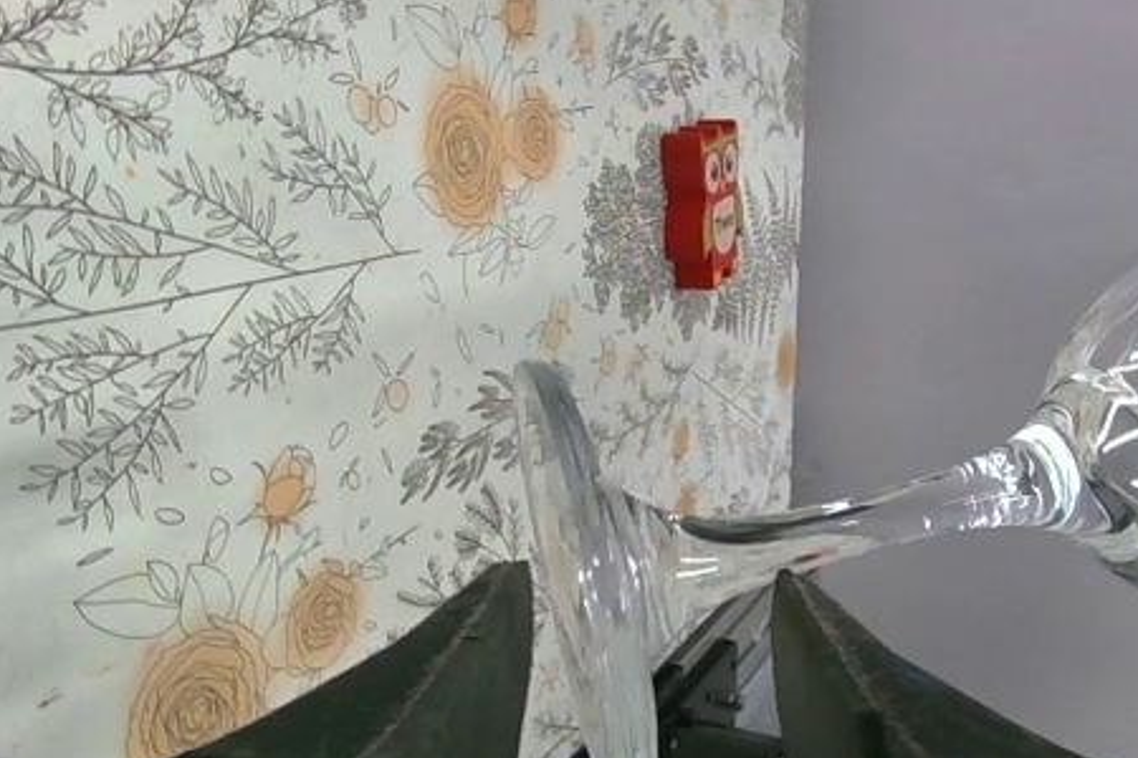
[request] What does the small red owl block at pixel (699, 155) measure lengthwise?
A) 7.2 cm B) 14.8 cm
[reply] A) 7.2 cm
